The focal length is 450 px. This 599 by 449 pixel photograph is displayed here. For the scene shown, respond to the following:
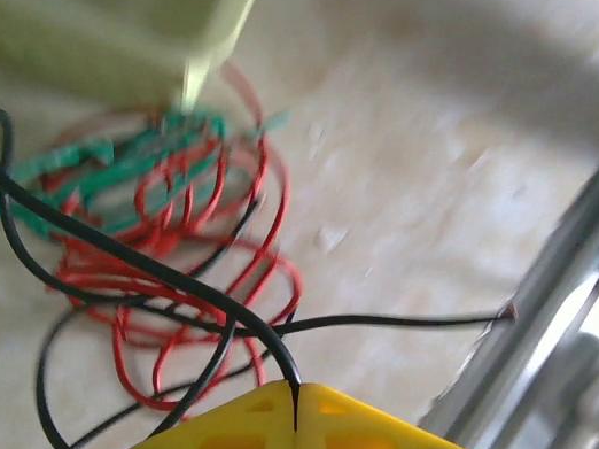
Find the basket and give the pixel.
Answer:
(202, 45)

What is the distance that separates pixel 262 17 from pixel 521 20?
0.549 feet

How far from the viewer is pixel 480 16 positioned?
282 millimetres

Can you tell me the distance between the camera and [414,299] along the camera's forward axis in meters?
0.24

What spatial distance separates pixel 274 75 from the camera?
0.24 m

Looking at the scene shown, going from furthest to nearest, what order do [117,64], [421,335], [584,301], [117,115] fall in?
[584,301] → [421,335] → [117,115] → [117,64]

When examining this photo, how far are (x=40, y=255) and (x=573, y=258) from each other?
29.0cm

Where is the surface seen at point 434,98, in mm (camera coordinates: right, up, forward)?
(78, 73, 264)

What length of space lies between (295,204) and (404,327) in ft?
0.28

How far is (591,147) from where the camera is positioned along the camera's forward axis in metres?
0.29

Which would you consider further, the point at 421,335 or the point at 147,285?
the point at 421,335

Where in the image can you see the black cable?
(266, 334)

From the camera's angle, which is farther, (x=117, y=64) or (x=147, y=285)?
(x=147, y=285)

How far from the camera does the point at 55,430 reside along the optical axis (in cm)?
18.8

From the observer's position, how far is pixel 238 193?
22.7 centimetres

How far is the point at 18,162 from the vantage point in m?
0.20

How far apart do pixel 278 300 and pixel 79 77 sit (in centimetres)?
13.5

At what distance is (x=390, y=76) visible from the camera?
0.26 metres

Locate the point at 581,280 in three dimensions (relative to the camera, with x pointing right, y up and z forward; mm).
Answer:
(169, -34, 270)
